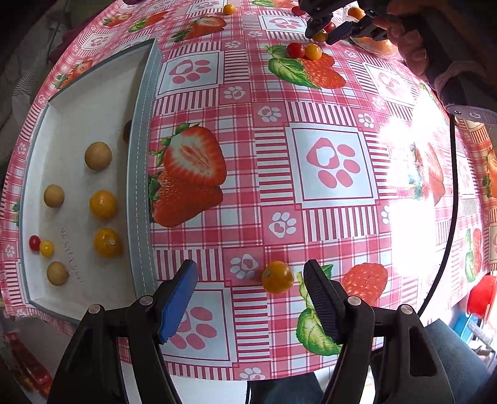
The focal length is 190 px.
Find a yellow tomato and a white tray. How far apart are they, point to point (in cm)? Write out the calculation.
Yellow tomato: at (277, 277), depth ≈ 11.4 cm
White tray: at (138, 154), depth ≈ 12.0 cm
Difference in the image plane ≈ 13.0 cm
Depth difference = 12.0 - 11.4 = 0.6 cm
Straight-line distance = sqrt(difference in the image plane^2 + depth difference^2) = sqrt(13.0^2 + 0.6^2) = 13.0 cm
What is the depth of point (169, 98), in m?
0.15
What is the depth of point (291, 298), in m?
0.13
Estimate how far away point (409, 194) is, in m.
0.14
